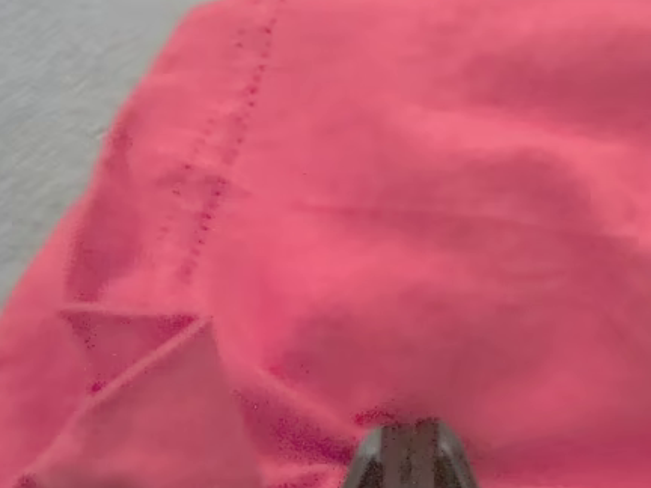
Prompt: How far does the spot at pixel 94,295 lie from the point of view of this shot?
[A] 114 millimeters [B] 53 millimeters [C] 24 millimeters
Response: A

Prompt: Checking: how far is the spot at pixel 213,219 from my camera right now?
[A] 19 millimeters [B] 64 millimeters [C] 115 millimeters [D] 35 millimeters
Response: C

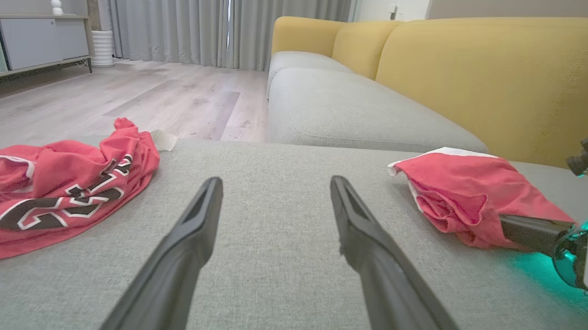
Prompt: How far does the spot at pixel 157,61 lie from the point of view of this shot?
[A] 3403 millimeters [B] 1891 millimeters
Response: A

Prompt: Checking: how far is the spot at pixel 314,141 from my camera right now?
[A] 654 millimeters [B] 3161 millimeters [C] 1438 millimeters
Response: A

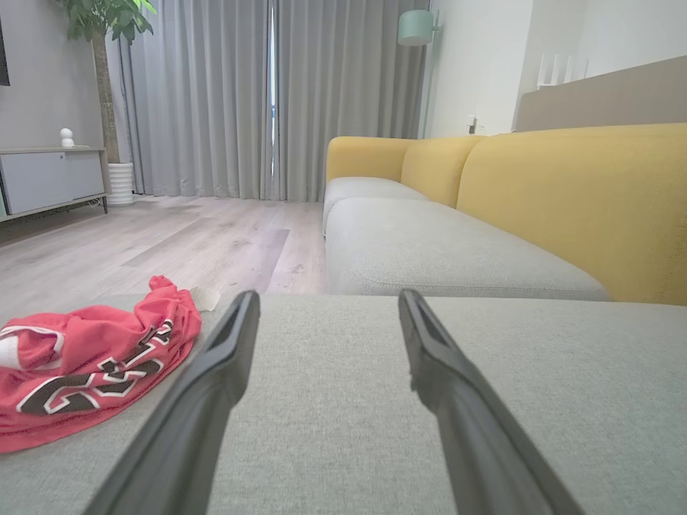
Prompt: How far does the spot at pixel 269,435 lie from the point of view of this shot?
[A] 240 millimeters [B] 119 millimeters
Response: A

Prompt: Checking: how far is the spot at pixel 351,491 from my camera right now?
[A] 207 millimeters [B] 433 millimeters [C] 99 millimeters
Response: A

